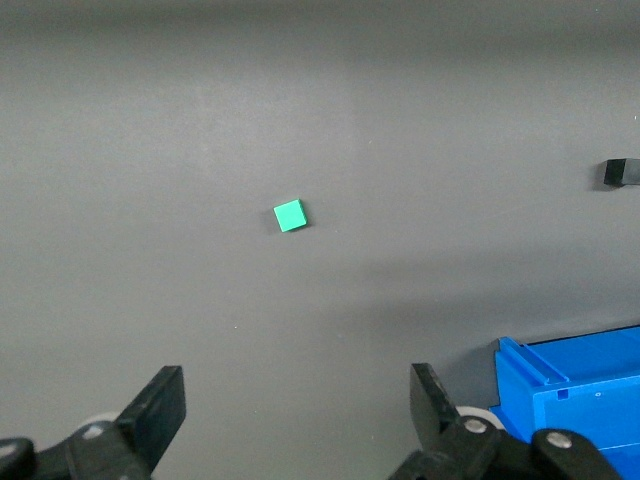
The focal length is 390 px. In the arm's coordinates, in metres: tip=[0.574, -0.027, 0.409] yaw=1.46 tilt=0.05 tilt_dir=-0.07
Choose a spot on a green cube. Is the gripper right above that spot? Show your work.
Green cube: at (290, 214)
Where the gripper would land: (315, 248)
Offset right in the picture ~ -0.033 m
Offset up in the picture ~ 0.053 m
Picture right, in the arm's axes = (cos(yaw), sin(yaw)) = (cos(1.46), sin(1.46)) = (0.111, 0.994)
Picture up, in the arm's axes = (-sin(yaw), cos(yaw)) = (-0.994, 0.111)
Move = offset right * picture right + offset up * picture up = -0.033 * (0.111, 0.994) + 0.053 * (-0.994, 0.111) = (-0.056, -0.027) m
Goal = tip + move = (0.574, -0.027) + (-0.056, -0.027) = (0.518, -0.054) m
Distance to move = sqrt((-0.056)**2 + (-0.027)**2) = 0.062 m
Lined up (within 0.02 m)? 0.062 >= 0.02, so no
